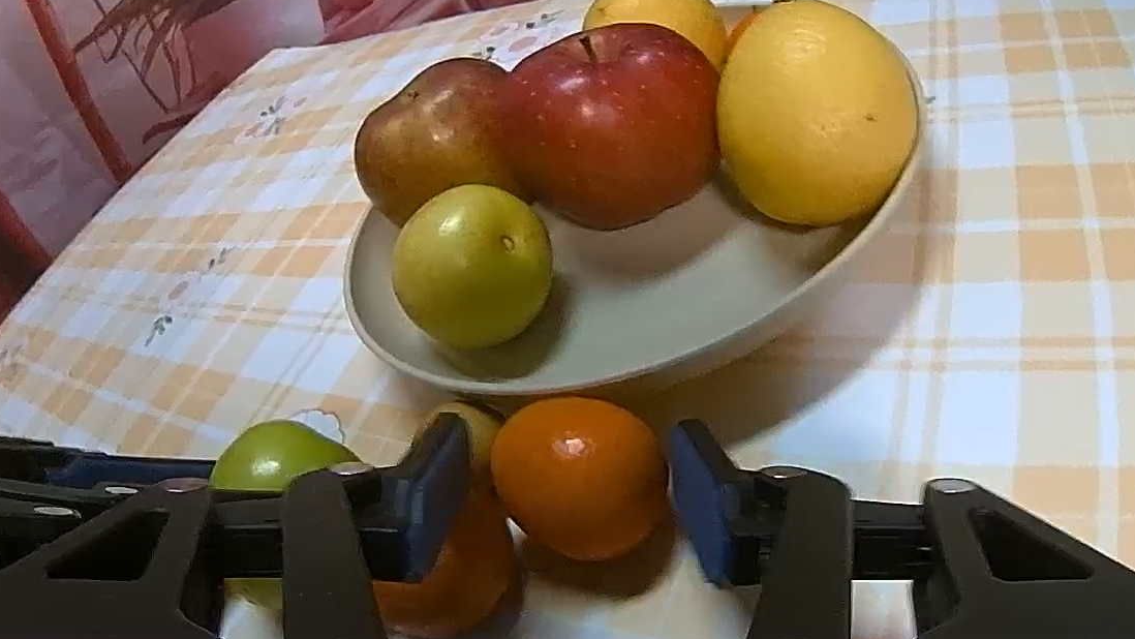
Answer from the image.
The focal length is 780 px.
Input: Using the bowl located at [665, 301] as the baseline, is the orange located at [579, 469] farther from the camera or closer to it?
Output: closer
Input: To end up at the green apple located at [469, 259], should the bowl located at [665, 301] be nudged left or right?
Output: left
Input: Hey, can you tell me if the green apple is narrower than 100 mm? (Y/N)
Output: Y
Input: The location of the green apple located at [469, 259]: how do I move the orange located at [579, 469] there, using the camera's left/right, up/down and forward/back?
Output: left by 29 mm, up by 42 mm, forward by 59 mm
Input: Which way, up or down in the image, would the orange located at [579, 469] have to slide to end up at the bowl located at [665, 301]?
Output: up
